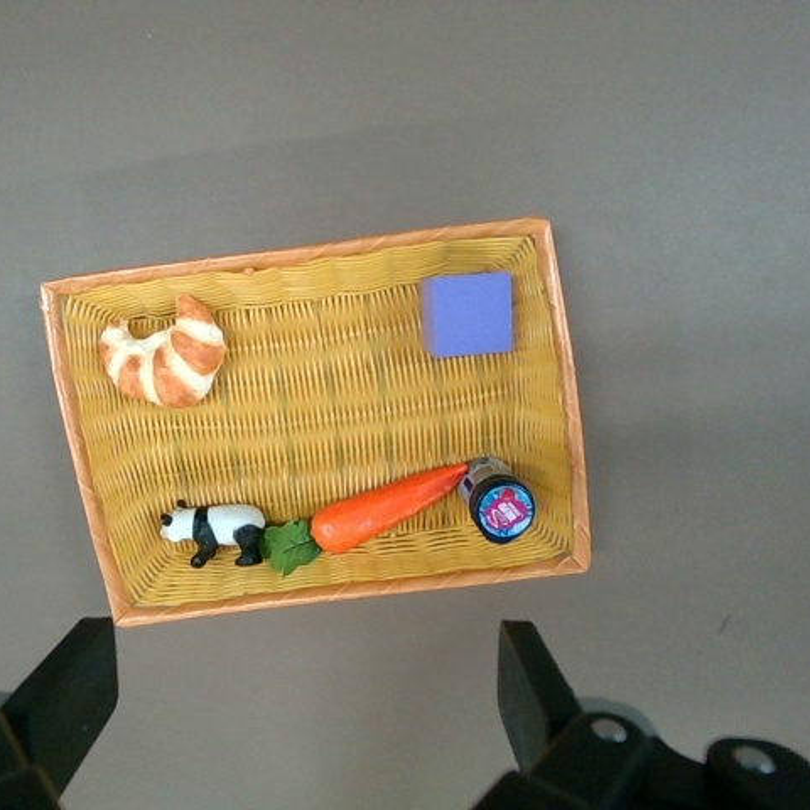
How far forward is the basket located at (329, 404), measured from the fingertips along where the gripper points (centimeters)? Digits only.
41.0
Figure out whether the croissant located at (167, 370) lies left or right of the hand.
left
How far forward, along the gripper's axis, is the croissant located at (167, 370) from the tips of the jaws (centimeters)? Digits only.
35.9
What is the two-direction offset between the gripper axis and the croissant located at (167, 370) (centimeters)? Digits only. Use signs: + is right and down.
-13.2, -6.4
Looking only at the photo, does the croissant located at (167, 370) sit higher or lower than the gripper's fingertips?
higher
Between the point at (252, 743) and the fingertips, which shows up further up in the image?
the fingertips
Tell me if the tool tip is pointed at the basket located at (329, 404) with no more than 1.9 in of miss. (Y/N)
Y
